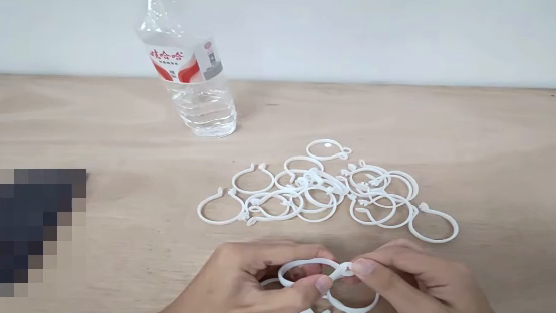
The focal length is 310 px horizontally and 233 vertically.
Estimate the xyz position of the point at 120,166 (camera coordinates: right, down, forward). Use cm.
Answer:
(-18.5, 1.8, 39.2)

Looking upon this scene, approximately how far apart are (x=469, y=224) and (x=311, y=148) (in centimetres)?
20.9

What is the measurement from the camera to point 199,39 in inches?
13.06

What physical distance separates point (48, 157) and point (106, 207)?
13.5 centimetres

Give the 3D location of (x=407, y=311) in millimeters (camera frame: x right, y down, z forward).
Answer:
(78, 123, 168)

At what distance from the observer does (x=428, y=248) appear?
0.27 metres

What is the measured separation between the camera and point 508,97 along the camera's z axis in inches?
18.77

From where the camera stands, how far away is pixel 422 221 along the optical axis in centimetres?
28.8

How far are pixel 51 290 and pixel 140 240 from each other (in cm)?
8.0

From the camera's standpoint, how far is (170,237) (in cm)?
30.0

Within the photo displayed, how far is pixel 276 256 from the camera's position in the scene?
20.7cm

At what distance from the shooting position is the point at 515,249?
0.26 meters

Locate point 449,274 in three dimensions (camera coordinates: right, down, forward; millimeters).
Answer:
(108, 98, 177)

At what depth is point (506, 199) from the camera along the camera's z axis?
0.30 metres

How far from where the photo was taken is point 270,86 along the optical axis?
54.3 cm
